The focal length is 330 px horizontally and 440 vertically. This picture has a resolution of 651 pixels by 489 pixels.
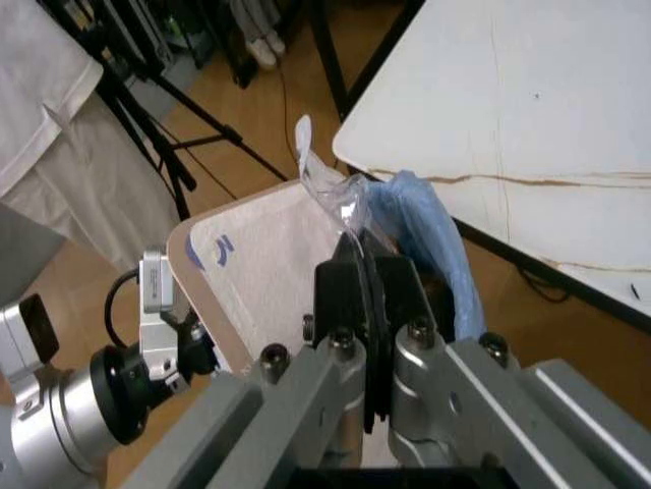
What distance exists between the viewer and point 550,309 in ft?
3.27

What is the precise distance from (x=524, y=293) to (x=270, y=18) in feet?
5.63

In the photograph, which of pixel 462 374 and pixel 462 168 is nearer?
pixel 462 374

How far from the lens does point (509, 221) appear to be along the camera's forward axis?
13.91 inches

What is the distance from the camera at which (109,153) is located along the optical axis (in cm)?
73.4

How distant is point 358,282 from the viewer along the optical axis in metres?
0.12

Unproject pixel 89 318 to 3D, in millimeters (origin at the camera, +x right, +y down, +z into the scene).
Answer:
(-1215, 277, 1690)

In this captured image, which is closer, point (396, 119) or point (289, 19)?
point (396, 119)

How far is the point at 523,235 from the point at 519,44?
0.754ft

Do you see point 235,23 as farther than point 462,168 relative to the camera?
Yes

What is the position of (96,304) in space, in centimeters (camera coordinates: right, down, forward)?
(-119.9, 22.6, 172.1)

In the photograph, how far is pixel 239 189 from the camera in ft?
5.67

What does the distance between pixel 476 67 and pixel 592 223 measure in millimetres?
222

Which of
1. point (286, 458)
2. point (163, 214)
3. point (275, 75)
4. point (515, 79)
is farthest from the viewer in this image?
point (275, 75)

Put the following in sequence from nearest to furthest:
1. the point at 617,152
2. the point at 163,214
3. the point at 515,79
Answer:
the point at 617,152, the point at 515,79, the point at 163,214

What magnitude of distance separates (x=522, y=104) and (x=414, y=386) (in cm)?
41.5

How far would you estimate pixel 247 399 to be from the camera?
7.6cm

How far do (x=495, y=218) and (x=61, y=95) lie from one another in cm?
82.0

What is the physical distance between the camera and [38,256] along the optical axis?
210.4 centimetres

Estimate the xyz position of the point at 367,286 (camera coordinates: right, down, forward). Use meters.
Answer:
(0.015, 0.010, 0.115)

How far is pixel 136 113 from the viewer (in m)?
0.89

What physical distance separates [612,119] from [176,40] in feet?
9.51

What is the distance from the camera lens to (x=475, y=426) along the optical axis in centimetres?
7.2
